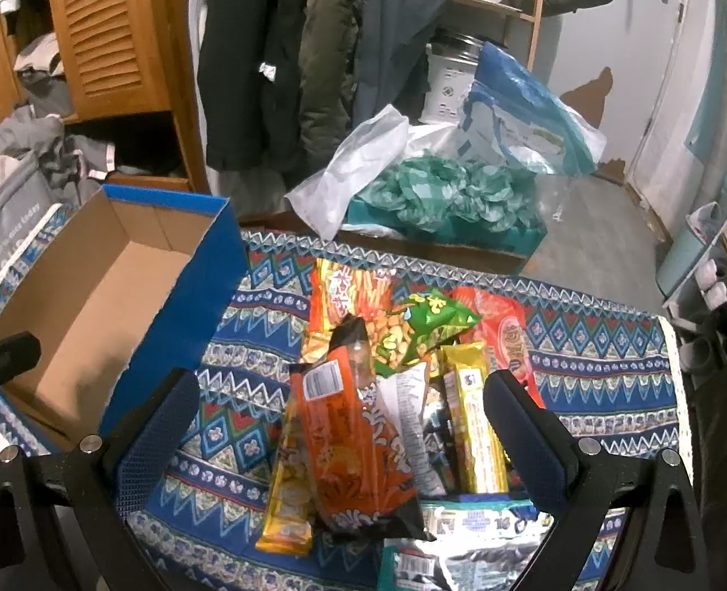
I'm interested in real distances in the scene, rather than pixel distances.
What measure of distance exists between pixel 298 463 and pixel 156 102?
793mm

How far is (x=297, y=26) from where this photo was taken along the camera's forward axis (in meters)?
0.430

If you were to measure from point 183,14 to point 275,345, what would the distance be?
2.468 ft

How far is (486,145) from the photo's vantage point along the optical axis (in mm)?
503

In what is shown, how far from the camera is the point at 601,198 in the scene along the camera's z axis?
1.291 m

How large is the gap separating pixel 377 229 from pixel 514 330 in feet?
0.897

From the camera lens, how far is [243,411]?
0.973 feet

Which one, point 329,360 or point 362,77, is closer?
point 329,360

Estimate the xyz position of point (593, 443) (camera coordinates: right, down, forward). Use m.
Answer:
(0.059, 0.038, 0.066)

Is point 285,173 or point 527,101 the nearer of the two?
point 527,101

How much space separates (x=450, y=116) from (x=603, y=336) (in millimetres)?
547

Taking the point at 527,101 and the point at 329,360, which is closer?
the point at 329,360

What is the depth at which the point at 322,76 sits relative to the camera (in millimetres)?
441

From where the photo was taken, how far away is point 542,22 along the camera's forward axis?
0.681 meters

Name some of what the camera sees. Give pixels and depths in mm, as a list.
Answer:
- orange bag (356, 444): 209 mm
- teal box (445, 195): 480 mm
- green bag (428, 323): 324 mm
- blue patterned cloth (605, 378): 351 mm
- yellow bar (472, 428): 268 mm

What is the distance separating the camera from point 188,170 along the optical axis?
757 millimetres

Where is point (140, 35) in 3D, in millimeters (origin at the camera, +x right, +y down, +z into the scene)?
(-470, -551, 448)

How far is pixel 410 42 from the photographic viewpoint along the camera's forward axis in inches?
16.51
